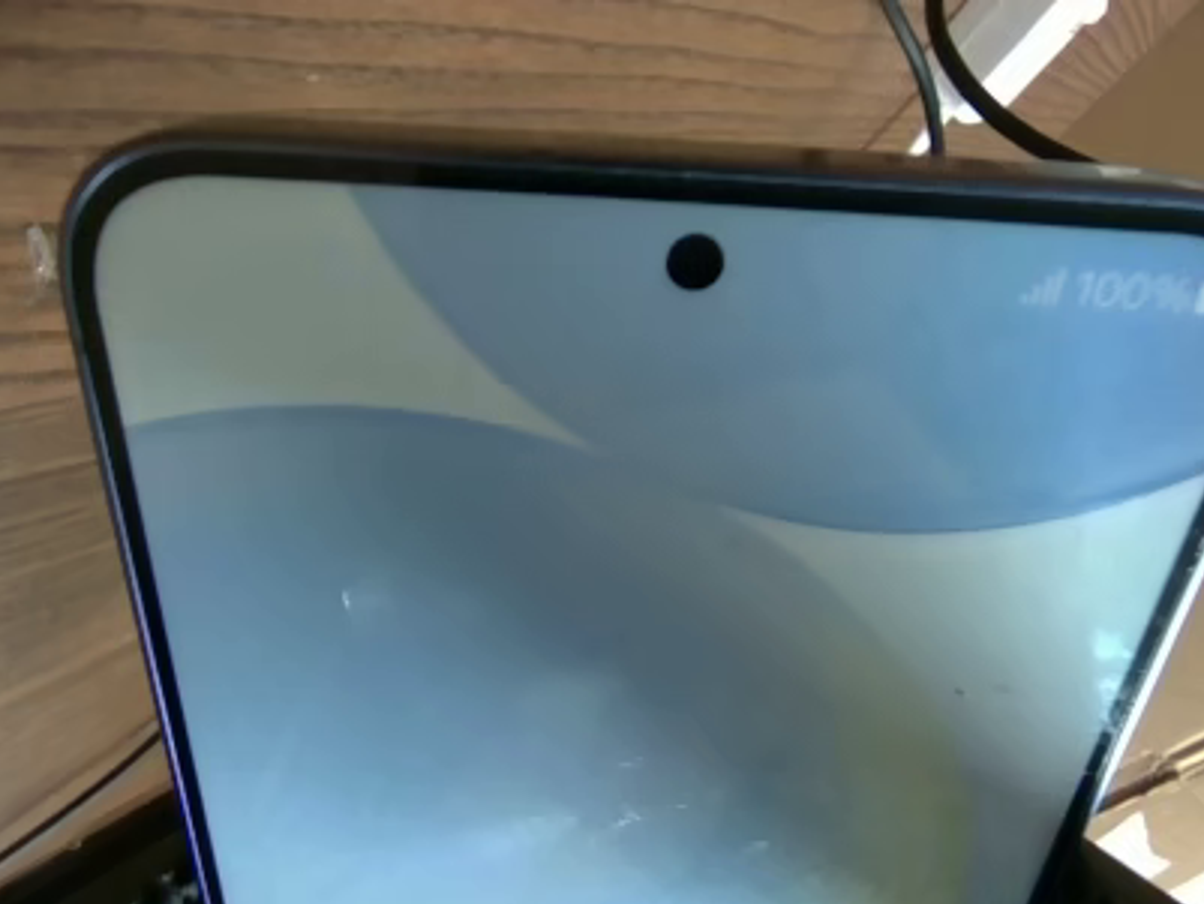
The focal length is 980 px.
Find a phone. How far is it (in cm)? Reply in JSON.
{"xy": [677, 476], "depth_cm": 6.6}
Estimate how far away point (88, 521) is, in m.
0.21
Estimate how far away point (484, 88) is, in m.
0.18
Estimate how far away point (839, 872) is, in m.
0.09
